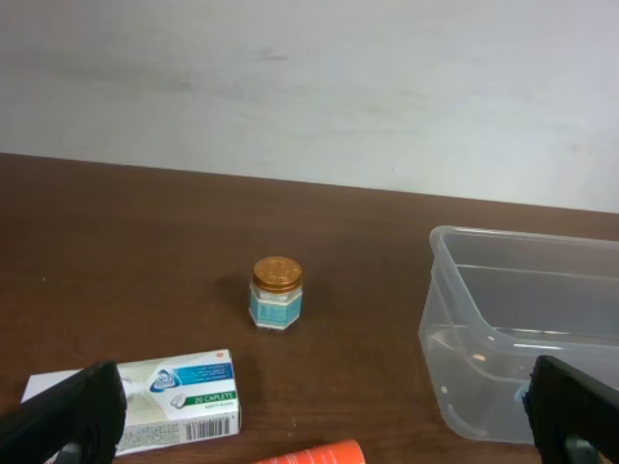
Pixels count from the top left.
Select the object farther from the gripper's fingertips: the container at (600, 303) or the jar. Answer: the container
Which horizontal direction must the box at (181, 387) itself travel to be centred in the picture? Answer: right
To bring the jar over to the box at (181, 387), does the robot need to move it down or up in the image? Answer: down
Determine whether a 6 centimetres forward translation of the gripper leaves the fingertips short of the point level with the box at (181, 387). Write 1 for yes and 0 for no. Answer: 1
